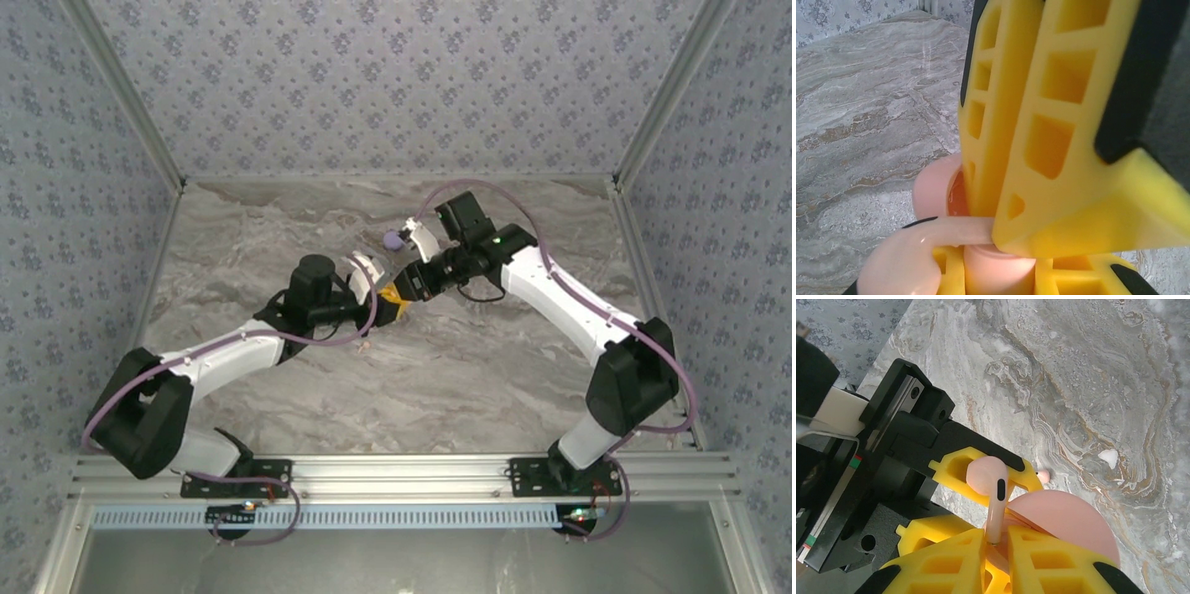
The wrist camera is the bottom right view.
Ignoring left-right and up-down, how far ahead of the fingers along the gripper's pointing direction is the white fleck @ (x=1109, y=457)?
Roughly 16.0 centimeters.
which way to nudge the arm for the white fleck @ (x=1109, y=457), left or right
Looks like right.
